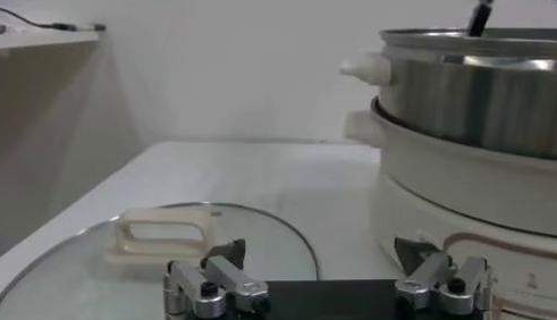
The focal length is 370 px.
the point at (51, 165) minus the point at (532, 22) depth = 23.3 centimetres
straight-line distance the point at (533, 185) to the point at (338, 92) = 48.4 centimetres
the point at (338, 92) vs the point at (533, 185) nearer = the point at (533, 185)
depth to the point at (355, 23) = 64.9 centimetres
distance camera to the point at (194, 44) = 70.4 centimetres
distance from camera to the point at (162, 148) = 72.8 centimetres
